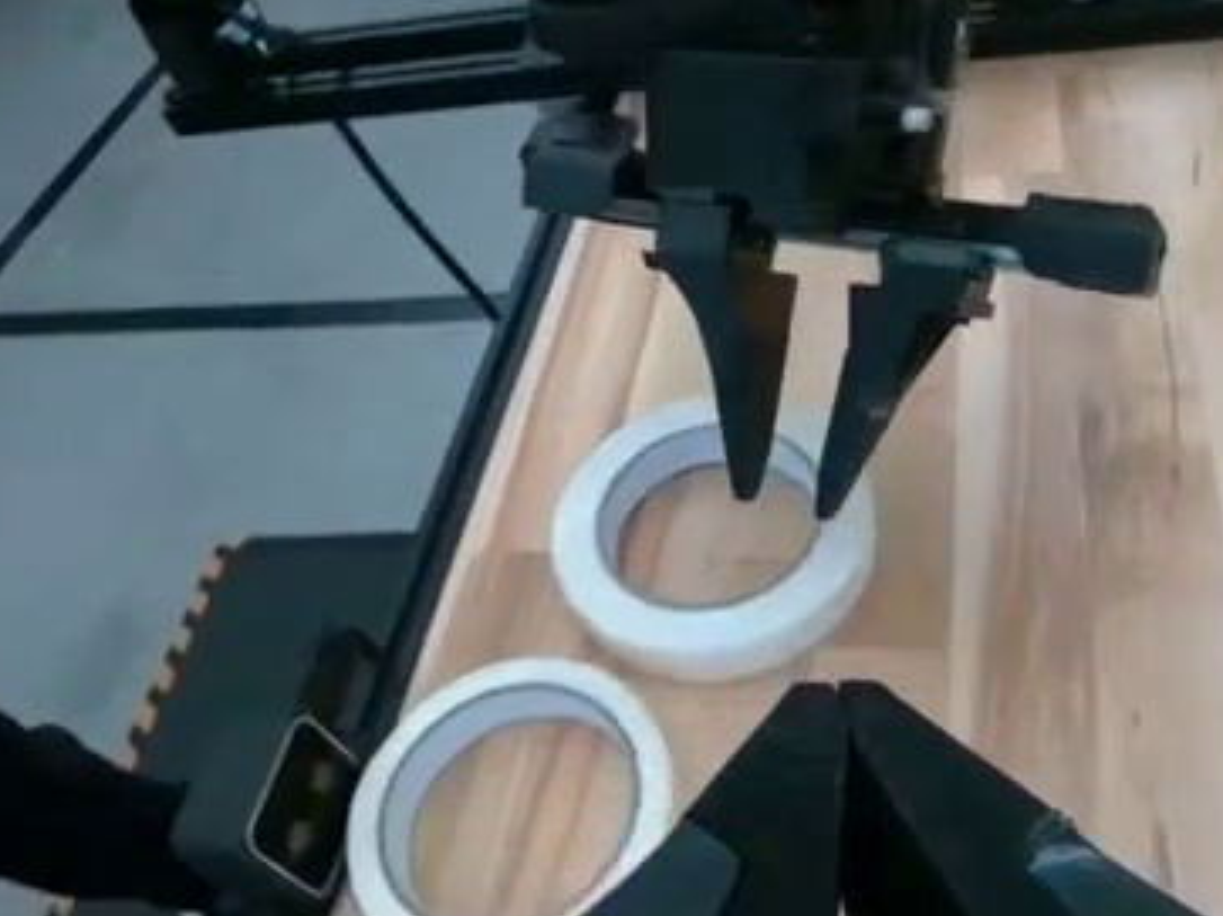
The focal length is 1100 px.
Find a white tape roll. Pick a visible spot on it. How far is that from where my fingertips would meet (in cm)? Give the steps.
Where the fingertips would meet: at (833, 715), depth ≈ 10.9 cm
White tape roll: at (528, 691), depth ≈ 35.5 cm
Forward = object depth - fingertip depth = 35.5 - 10.9 = 24.6 cm
Right of the fingertips ≈ -7.5 cm
Down from the fingertips ≈ 3.4 cm
Straight-line distance = √(forward² + right² + down²) = √(24.6² + (-7.5)² + 3.4²) = 25.9 cm
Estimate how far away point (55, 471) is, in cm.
187.2
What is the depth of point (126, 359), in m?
2.032
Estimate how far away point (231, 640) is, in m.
1.549
